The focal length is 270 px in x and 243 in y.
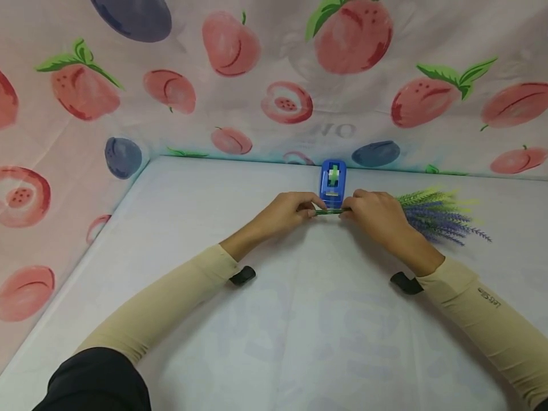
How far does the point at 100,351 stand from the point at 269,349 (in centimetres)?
22.3

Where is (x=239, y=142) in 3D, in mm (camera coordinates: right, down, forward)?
(-78, -158, 634)

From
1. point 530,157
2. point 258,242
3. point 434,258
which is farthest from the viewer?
point 530,157

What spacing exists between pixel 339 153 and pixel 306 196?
182 mm

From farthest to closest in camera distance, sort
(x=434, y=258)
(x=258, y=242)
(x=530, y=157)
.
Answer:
(x=530, y=157) → (x=258, y=242) → (x=434, y=258)

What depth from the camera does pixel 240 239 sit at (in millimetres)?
433

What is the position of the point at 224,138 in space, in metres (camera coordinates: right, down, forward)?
(-0.110, -0.168, 0.633)

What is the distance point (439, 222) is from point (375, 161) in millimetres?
224

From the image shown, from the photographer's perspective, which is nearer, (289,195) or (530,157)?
(289,195)

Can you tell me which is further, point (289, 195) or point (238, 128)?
point (238, 128)

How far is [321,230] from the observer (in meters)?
0.547

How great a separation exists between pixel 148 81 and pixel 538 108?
0.673 m

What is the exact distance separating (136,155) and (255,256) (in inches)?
15.75

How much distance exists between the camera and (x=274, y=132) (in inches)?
23.33

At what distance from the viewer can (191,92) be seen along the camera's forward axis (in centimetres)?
52.1

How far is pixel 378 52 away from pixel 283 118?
21.0cm

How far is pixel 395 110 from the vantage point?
462mm

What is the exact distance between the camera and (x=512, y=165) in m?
0.544

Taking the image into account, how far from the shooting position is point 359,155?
1.940 ft

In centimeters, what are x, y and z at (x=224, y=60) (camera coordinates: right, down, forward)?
(-7.4, -24.5, 42.4)

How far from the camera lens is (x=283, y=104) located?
51.0 cm

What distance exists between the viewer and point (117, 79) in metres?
0.515

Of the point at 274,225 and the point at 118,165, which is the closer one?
the point at 274,225
